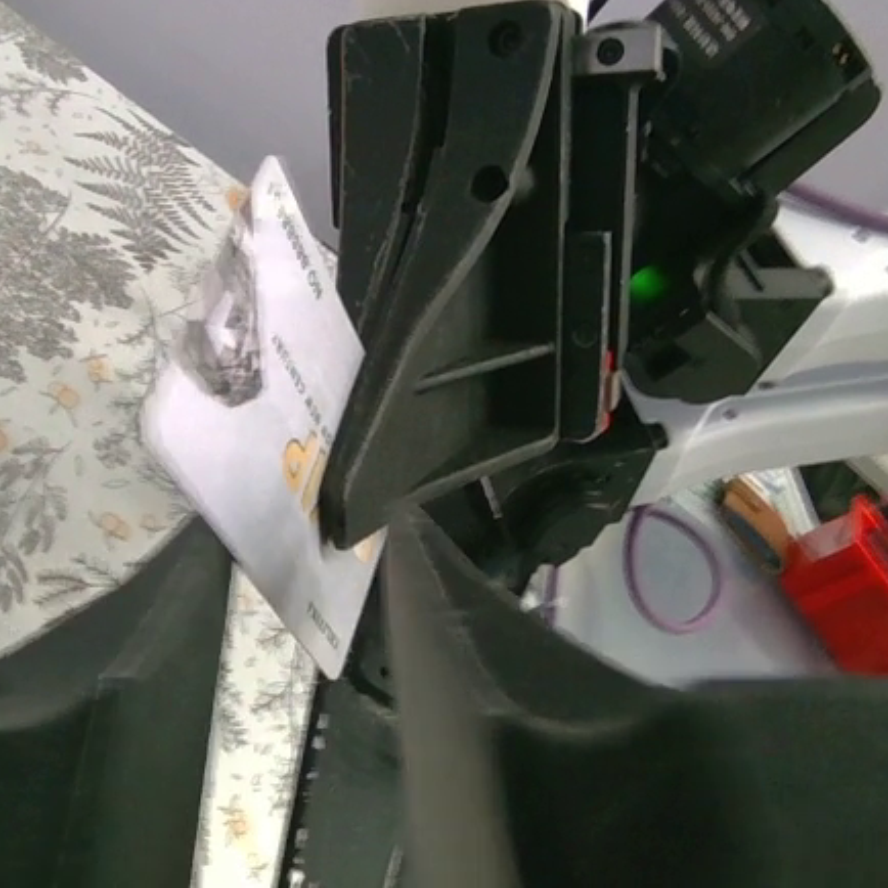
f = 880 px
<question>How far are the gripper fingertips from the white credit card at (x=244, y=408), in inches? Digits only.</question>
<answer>1</answer>
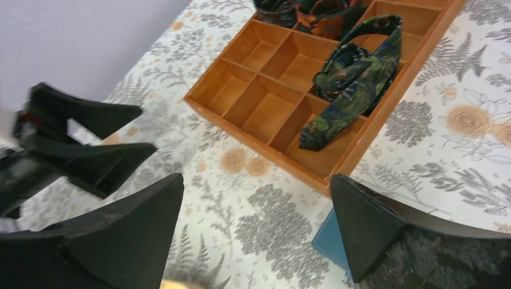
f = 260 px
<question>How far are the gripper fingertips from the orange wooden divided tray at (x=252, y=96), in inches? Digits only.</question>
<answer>10</answer>
